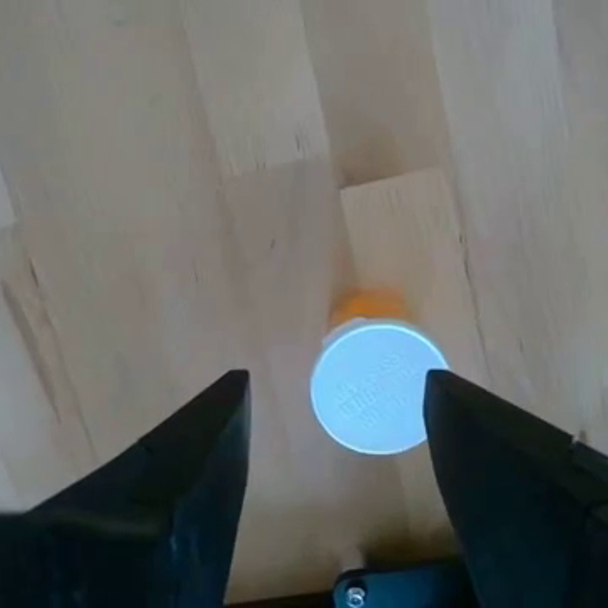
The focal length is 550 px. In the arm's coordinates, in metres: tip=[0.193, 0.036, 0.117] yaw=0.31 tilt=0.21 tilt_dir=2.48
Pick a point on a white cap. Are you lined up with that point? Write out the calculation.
White cap: pixel (377, 357)
Where the gripper would land: (354, 320)
Gap right in the picture ≈ 0.008 m
Gap up in the picture ≈ -0.012 m
Picture right, in the arm's axes = (cos(yaw), sin(yaw)) = (cos(0.31), sin(0.31)) = (0.952, 0.305)
Picture up, in the arm's axes = (-sin(yaw), cos(yaw)) = (-0.305, 0.952)
Move = gap right × picture right + gap up × picture up = 0.008 × (0.952, 0.305) + (-0.012) × (-0.305, 0.952) = (0.011, -0.009) m
Target = tip + move = (0.193, 0.036) + (0.011, -0.009) = (0.204, 0.027) m
Distance to move = √(0.011² + (-0.009)²) = 0.014 m
Lined up (within 0.02 m)? 0.014 < 0.02, so yes
